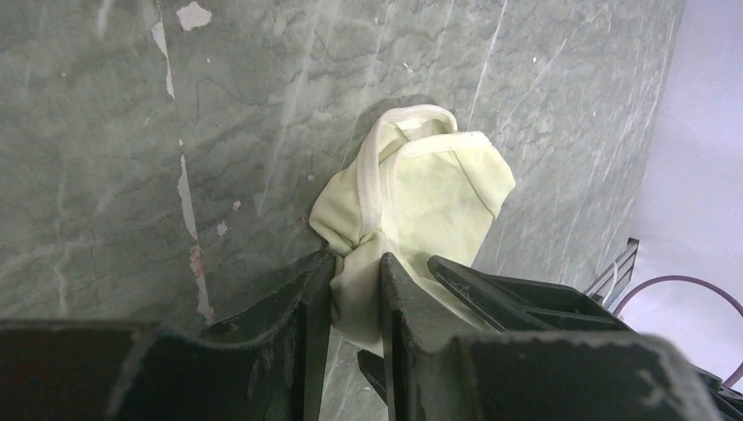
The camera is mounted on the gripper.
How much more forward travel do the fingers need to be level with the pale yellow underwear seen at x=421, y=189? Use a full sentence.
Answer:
Counting only the direction the gripper points, the pale yellow underwear seen at x=421, y=189 is ahead of the jaw tips by 3.4 centimeters.
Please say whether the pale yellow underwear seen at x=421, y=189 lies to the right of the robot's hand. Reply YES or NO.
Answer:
YES
